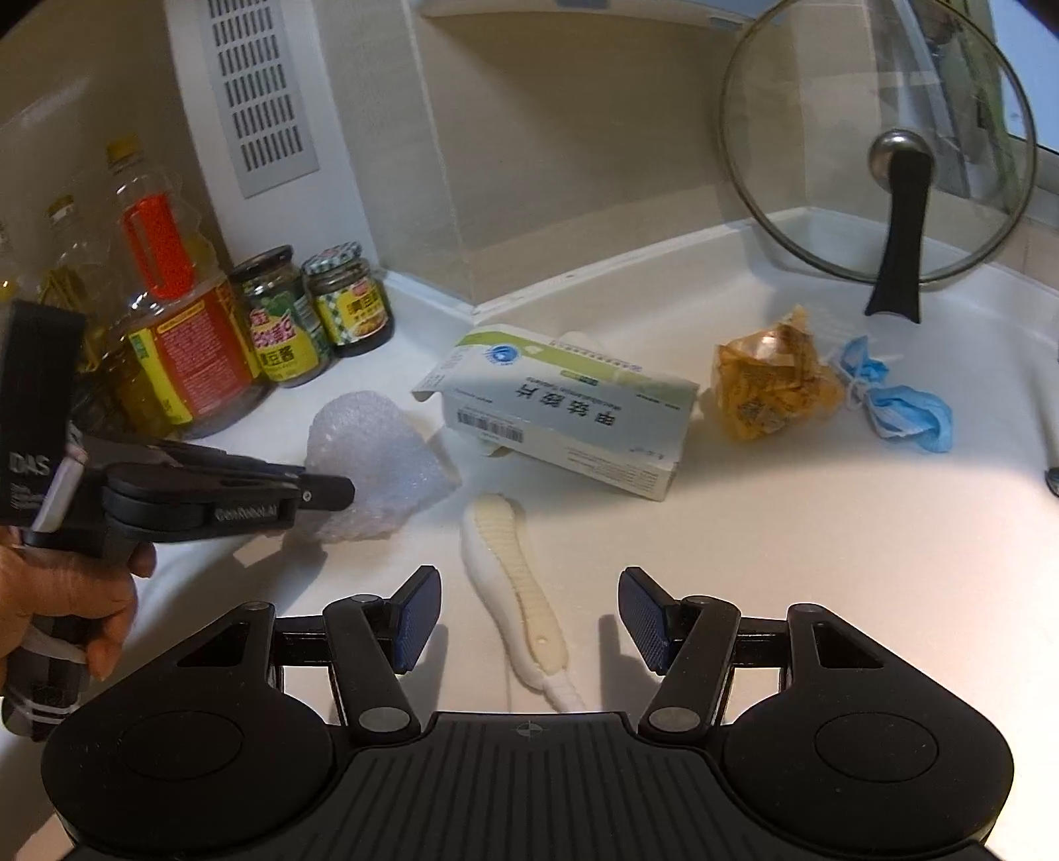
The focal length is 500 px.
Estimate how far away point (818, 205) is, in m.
0.469
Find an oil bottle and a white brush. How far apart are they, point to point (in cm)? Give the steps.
Oil bottle: pixel (185, 345), depth ≈ 34.1 cm
White brush: pixel (517, 596), depth ≈ 20.2 cm
Offset in the image plane ≈ 32.2 cm
Depth offset = 34.1 - 20.2 = 13.9 cm
Total distance = √(offset in the image plane² + depth offset²) = √(32.2² + 13.9²) = 35.1 cm
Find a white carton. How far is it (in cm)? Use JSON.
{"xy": [563, 411], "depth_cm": 24.2}
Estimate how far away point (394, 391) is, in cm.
38.0
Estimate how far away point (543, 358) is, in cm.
26.9
